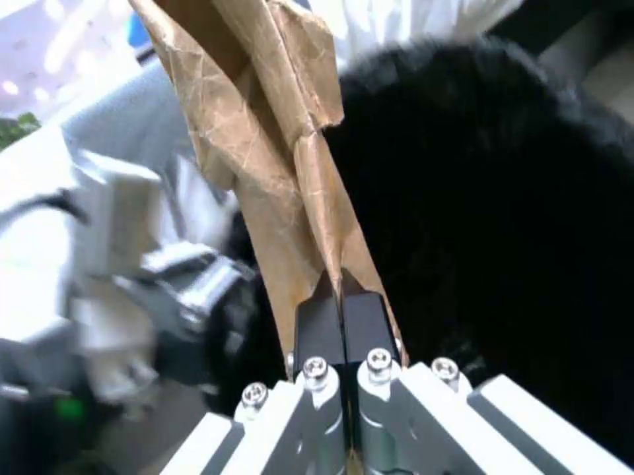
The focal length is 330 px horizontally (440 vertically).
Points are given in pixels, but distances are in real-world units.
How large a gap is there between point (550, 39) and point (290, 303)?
3.257 ft

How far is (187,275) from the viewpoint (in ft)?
0.621

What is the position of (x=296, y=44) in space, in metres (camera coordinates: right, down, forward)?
(-0.008, -0.055, 0.125)

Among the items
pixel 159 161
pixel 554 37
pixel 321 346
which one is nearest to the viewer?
pixel 321 346

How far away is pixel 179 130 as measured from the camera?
494mm

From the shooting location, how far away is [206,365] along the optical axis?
0.624ft

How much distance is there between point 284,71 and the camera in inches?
4.54

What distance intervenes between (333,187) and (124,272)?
0.125 meters

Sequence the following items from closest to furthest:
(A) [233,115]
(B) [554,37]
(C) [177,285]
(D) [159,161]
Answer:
(A) [233,115] → (C) [177,285] → (D) [159,161] → (B) [554,37]

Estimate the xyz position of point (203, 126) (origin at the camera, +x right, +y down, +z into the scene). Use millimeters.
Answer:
(-42, -29, 117)

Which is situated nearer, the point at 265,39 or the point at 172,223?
the point at 265,39

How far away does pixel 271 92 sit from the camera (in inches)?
4.64

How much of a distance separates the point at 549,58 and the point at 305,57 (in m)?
0.998

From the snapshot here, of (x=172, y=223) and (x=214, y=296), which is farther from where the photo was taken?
(x=172, y=223)

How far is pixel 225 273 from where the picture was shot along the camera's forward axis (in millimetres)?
204

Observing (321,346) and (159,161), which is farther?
(159,161)

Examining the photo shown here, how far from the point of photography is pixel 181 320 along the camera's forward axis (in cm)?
18.2

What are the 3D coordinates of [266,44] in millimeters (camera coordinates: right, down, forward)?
(-18, -51, 115)

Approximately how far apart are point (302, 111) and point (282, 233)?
3.7 cm

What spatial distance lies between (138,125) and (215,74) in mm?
441

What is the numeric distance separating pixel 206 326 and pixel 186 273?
27 mm

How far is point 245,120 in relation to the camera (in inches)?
4.66

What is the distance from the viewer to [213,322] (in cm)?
18.7
